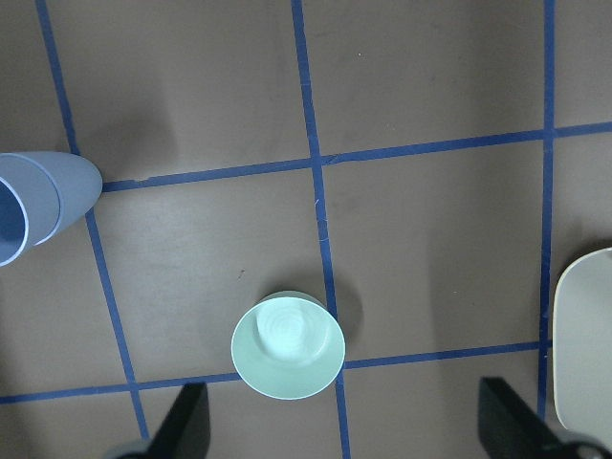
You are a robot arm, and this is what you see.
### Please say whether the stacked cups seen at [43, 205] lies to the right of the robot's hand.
No.

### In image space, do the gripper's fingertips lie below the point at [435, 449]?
No.

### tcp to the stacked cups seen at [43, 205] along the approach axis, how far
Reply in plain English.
The stacked cups seen at [43, 205]: 19.3 centimetres.

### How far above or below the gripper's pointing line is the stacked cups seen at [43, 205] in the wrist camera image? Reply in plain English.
Just 5.6 centimetres up.

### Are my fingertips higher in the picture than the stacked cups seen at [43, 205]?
No.

